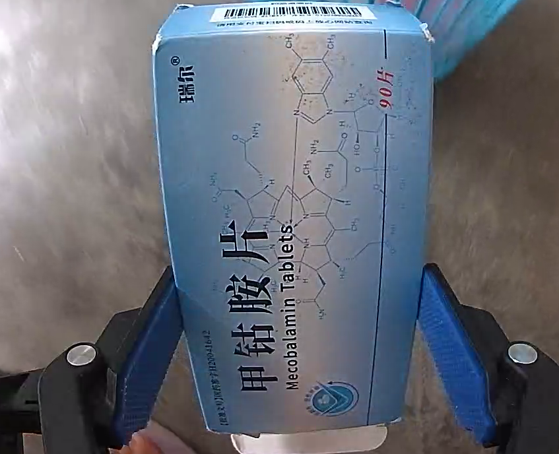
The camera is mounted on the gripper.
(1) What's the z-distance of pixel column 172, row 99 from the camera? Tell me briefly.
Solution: That's 9.5 cm.
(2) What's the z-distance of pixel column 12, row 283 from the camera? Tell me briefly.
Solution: That's 24.6 cm.
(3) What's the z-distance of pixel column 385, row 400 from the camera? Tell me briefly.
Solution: That's 12.4 cm.
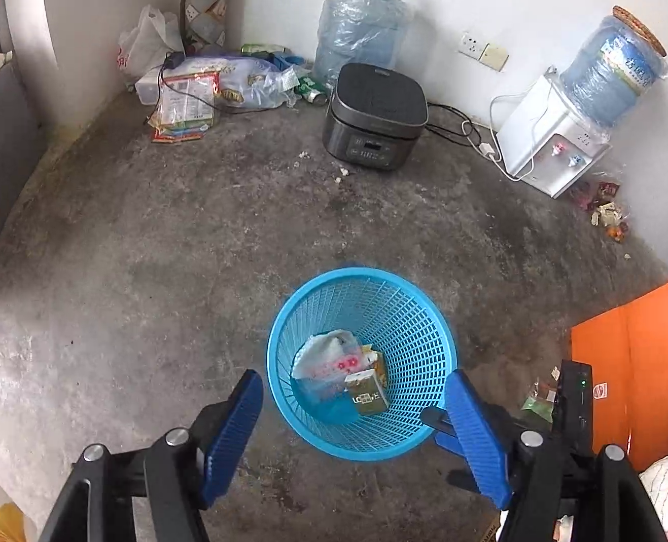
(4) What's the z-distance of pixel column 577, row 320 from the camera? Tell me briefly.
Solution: That's 74.4 cm.
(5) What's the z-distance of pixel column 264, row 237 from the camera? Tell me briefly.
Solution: That's 65.5 cm.
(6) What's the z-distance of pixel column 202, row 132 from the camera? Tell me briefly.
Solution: That's 76.0 cm.
